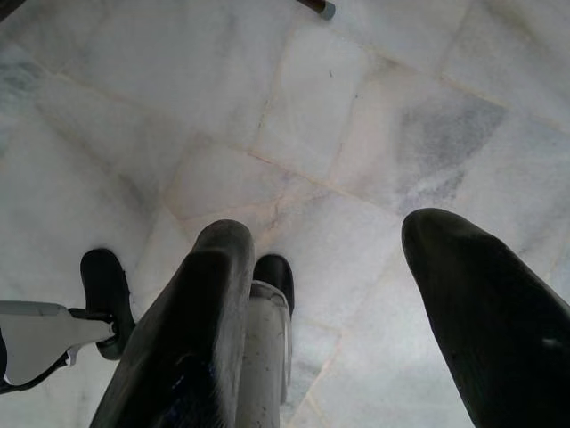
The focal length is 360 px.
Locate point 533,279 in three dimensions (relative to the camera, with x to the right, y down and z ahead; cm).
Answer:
(4.6, 1.3, 6.6)

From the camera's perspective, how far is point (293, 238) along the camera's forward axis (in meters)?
0.630

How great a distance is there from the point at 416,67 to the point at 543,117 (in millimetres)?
239

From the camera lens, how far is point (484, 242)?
76 mm

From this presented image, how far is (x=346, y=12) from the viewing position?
2.073ft

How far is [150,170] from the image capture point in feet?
2.093

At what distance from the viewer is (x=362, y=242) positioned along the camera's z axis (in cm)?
62.7

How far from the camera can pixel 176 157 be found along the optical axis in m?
0.637

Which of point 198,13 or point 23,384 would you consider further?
point 198,13

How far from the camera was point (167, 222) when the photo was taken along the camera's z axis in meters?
0.636

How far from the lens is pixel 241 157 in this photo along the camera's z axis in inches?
24.97

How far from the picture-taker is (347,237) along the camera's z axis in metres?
0.628

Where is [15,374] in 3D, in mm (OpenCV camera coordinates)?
(-271, 163, 357)

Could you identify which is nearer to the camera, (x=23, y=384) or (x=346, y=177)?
(x=23, y=384)

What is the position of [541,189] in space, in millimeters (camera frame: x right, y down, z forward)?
(448, -38, 626)

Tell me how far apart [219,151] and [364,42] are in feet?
1.052

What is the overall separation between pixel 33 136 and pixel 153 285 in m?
0.348

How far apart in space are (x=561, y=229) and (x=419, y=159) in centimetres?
27.7

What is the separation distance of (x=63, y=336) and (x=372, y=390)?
1.616ft

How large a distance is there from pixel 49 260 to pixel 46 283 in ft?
0.132
